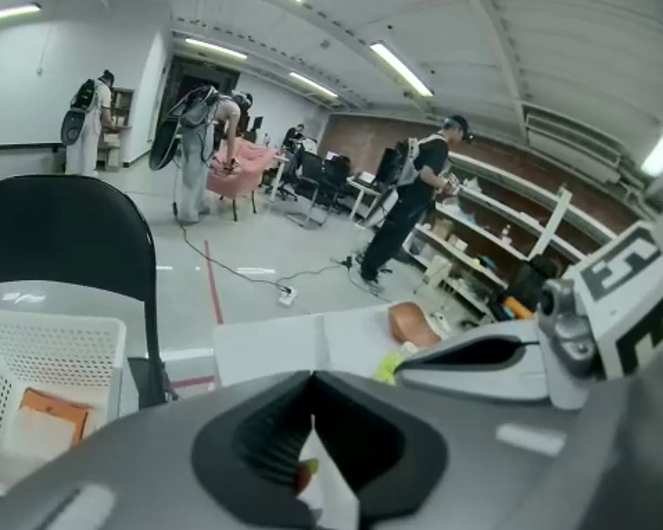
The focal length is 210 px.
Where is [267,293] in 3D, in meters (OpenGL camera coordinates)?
(-0.432, -0.193, -1.353)

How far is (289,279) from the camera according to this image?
160.4cm

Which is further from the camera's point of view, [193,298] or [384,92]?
[384,92]

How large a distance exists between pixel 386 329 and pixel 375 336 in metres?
0.083

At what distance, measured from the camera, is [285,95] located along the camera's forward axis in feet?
14.369

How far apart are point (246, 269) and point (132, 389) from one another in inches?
50.81

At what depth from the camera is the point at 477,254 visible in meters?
2.947

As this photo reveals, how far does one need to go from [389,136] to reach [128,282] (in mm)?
5410

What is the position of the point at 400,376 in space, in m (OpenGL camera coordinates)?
(0.051, -0.080, -0.138)

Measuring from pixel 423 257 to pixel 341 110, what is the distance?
15.802ft

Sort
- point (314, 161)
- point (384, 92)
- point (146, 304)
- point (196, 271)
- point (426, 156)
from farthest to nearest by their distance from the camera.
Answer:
point (384, 92)
point (314, 161)
point (426, 156)
point (196, 271)
point (146, 304)

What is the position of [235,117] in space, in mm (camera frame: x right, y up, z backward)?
(-761, 1221, -1389)

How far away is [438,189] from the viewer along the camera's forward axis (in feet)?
5.118

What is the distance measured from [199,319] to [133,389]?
30.21 inches

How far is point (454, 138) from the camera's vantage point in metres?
1.584

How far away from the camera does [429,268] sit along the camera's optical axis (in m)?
2.849

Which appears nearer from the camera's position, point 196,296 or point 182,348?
point 182,348

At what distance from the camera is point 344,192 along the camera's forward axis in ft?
14.795

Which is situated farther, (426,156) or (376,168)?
(376,168)

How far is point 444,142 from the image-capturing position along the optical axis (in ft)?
4.874

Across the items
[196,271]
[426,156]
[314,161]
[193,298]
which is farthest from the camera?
[314,161]

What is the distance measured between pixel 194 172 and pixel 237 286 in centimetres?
111.3

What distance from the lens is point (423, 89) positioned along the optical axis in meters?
2.354
